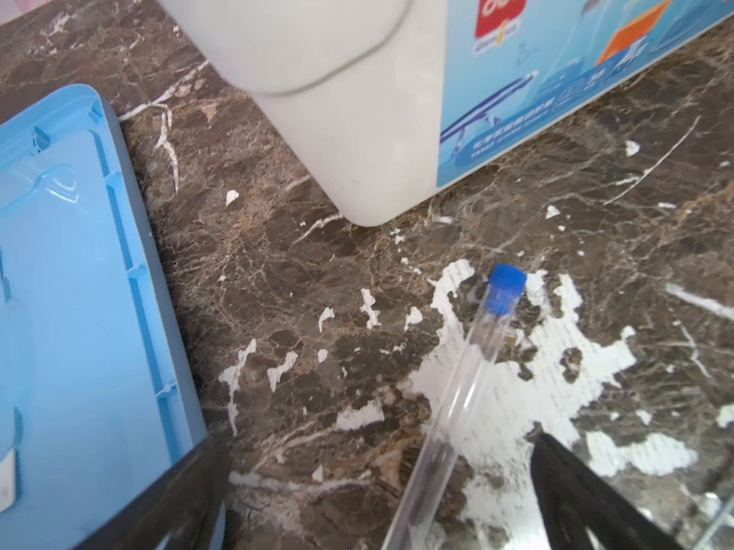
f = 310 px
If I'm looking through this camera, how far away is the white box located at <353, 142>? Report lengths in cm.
9.9 cm
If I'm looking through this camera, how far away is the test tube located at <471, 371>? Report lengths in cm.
14.3 cm
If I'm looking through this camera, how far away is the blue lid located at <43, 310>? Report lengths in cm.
20.5 cm
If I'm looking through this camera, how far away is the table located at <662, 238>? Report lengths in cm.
14.1 cm
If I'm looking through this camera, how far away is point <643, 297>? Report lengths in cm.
13.6 cm
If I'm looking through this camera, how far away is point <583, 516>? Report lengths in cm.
6.9 cm
